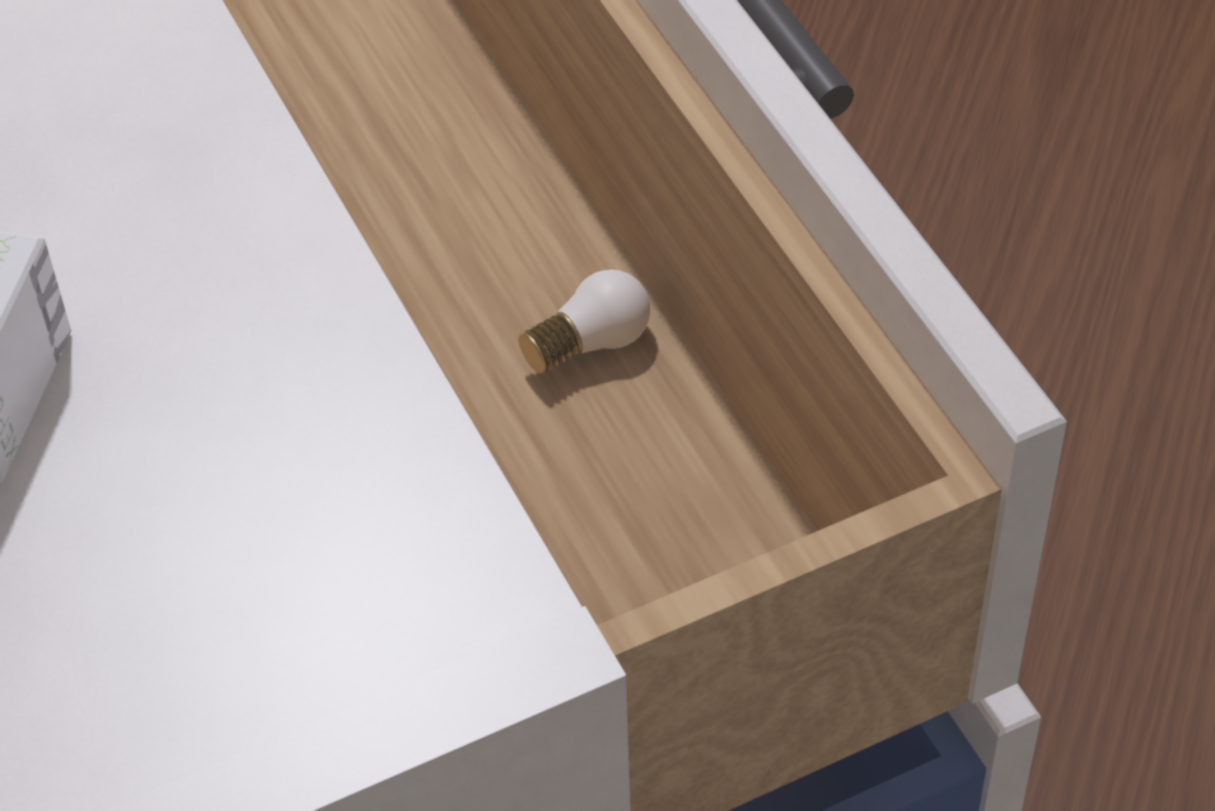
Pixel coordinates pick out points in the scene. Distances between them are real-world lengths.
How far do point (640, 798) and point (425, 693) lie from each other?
10.9 cm

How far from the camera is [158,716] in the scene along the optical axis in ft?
1.47

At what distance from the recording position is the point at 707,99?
0.59 meters

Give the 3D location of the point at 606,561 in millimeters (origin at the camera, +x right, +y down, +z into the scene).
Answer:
(0, 38, 609)

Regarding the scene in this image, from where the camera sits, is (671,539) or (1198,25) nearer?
(671,539)

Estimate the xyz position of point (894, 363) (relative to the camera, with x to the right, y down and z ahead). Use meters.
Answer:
(0.062, -0.009, 0.543)

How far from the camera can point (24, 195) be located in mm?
529

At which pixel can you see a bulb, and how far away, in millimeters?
(589,321), 636 millimeters

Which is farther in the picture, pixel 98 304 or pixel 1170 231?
pixel 1170 231

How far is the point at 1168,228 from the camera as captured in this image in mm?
1342

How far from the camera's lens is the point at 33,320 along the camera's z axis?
0.48 metres

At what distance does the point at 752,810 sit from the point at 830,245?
0.20 m

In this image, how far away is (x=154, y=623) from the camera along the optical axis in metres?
0.46

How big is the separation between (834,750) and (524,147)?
208mm

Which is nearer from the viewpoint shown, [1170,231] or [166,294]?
[166,294]

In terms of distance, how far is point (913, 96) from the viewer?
55.46 inches

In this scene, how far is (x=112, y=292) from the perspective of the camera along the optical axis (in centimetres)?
51.1

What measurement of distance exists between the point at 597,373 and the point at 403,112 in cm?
11.0
